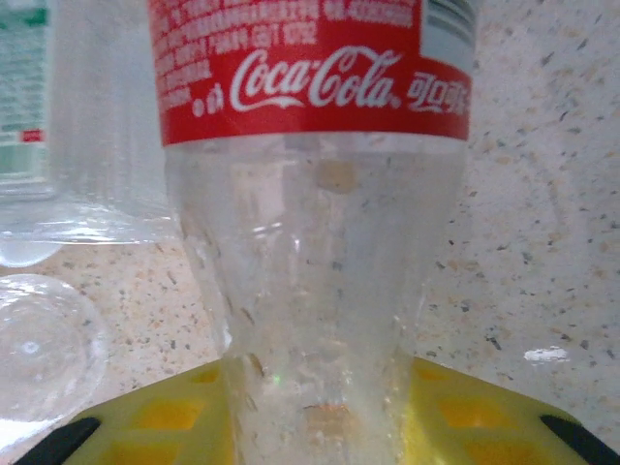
Query: Please tell me the depth of the point at column 240, row 273 as seen from the camera. Round it. Reply in plain English.
Result: That's 0.06 m.
Query: Okay, the point at column 55, row 149 versus the point at column 594, row 396: which one's closer to the camera? Reply in plain English.
Result: Pretty sure it's the point at column 55, row 149.
Query: Measured from the camera, is the point at column 581, row 235 farther than the point at column 154, row 343?
Result: no
Query: Estimate the camera's range to the point at column 444, row 274. Round it. Reply in plain English.
Result: About 0.13 m.
Query: What's the 3D distance the point at column 581, row 235 to the point at column 594, row 396? Round it. Reply in plain English.
Result: Roughly 0.05 m in a straight line.
Query: What's the straight distance from the point at column 35, row 56 over to the point at column 154, row 343? Round it. Reply in plain English.
Result: Around 0.12 m.
